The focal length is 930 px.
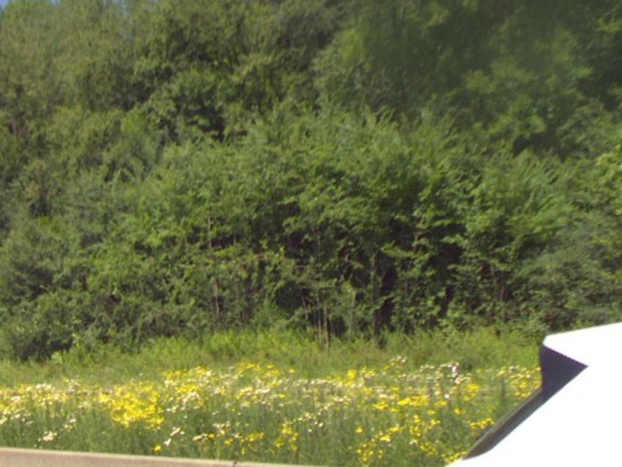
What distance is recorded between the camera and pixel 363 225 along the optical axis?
1382 inches

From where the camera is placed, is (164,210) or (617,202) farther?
(164,210)

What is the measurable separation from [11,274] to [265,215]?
13175 millimetres

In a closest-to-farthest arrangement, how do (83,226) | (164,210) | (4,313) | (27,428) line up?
(27,428)
(164,210)
(83,226)
(4,313)

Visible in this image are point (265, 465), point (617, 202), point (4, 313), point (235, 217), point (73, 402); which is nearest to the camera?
point (265, 465)

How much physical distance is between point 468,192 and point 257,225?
31.5 feet

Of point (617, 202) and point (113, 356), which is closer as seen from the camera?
point (617, 202)

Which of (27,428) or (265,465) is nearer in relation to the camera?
(265,465)

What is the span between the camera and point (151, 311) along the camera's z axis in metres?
42.2

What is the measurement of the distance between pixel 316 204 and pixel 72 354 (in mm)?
12844

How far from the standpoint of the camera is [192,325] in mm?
39934

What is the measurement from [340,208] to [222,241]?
6.58m

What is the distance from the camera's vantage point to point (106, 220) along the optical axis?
43535mm

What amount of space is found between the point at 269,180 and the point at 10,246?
14.2 metres

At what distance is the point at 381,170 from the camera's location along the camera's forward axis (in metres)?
34.5

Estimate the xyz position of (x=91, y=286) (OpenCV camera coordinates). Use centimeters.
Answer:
(-897, 196, 3789)

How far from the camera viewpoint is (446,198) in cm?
3460

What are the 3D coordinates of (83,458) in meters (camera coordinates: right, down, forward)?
(-1.71, 1.66, 6.89)

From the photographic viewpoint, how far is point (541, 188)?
34.2 meters

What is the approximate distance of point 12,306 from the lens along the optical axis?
144ft

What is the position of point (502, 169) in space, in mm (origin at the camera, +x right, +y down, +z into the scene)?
(6464, -2060, 35993)

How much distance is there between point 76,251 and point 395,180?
1479 centimetres

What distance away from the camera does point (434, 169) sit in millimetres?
35600
